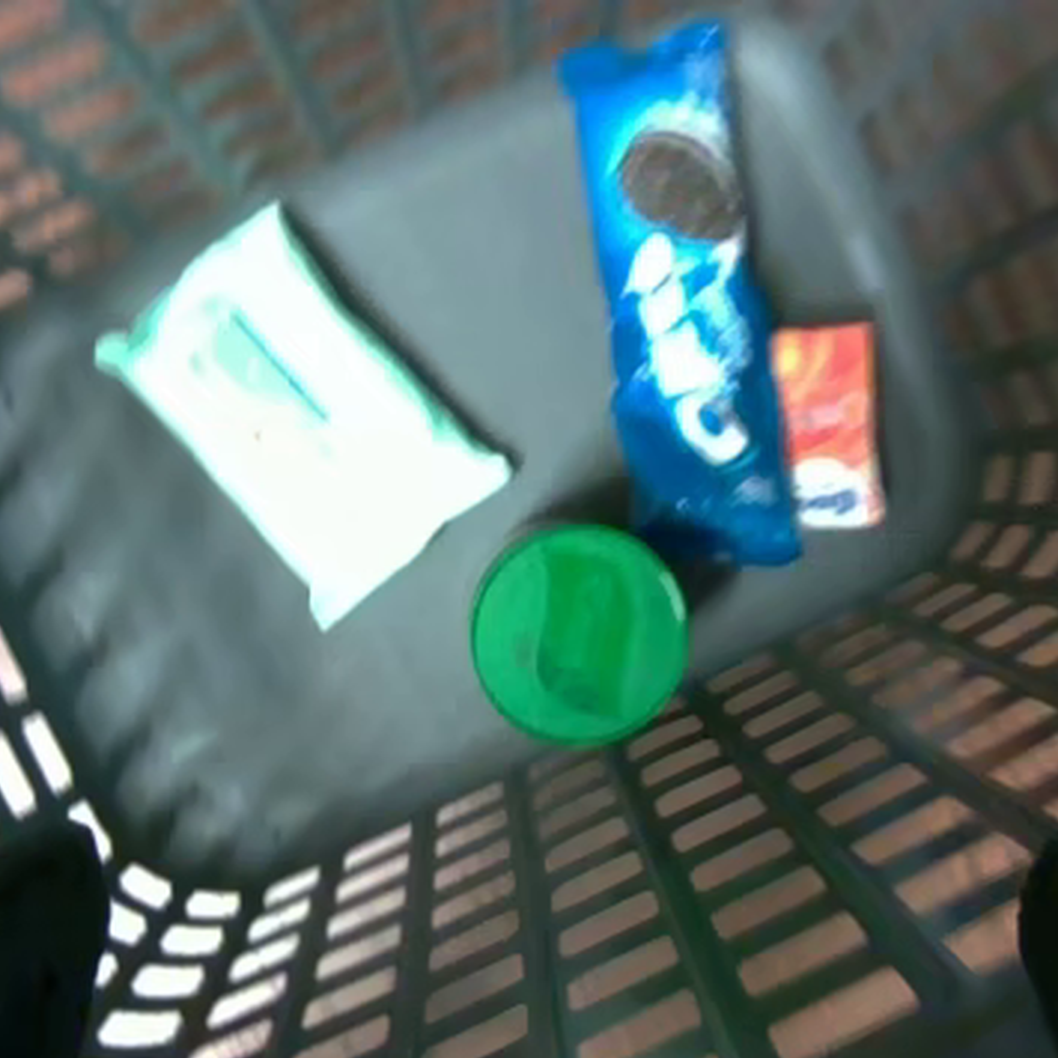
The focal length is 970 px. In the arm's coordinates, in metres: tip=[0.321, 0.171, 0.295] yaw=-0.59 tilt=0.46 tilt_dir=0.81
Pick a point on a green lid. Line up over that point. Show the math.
Green lid: at (582, 639)
Spot straight below the gripper: (497, 647)
Gap right in the picture: about 0.026 m
Gap up in the picture: about 0.003 m
Picture right, in the arm's axes = (cos(yaw), sin(yaw)) = (cos(-0.59), sin(-0.59)) = (0.831, -0.556)
Picture up, in the arm's axes = (-sin(yaw), cos(yaw)) = (0.556, 0.831)
Move = gap right * picture right + gap up * picture up = 0.026 * (0.831, -0.556) + 0.003 * (0.556, 0.831) = (0.023, -0.012) m
New position = tip + move = (0.321, 0.171) + (0.023, -0.012) = (0.344, 0.159) m
Distance to move = sqrt(0.023^2 + (-0.012)^2) = 0.026 m
Lined up to begin with (within 0.02 m)? 0.026 >= 0.02, so no
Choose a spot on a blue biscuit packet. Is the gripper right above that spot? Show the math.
Blue biscuit packet: at (692, 403)
Spot straight below the gripper: (497, 647)
Gap right in the picture: about 0.069 m
Gap up in the picture: about 0.080 m
Picture right, in the arm's axes = (cos(yaw), sin(yaw)) = (cos(-0.59), sin(-0.59)) = (0.831, -0.556)
Picture up, in the arm's axes = (-sin(yaw), cos(yaw)) = (0.556, 0.831)
Move = gap right * picture right + gap up * picture up = 0.069 * (0.831, -0.556) + 0.080 * (0.556, 0.831) = (0.102, 0.028) m
New position = tip + move = (0.321, 0.171) + (0.102, 0.028) = (0.423, 0.199) m
Distance to move = sqrt(0.102^2 + 0.028^2) = 0.106 m
Lined up (within 0.02 m)? 0.106 >= 0.02, so no
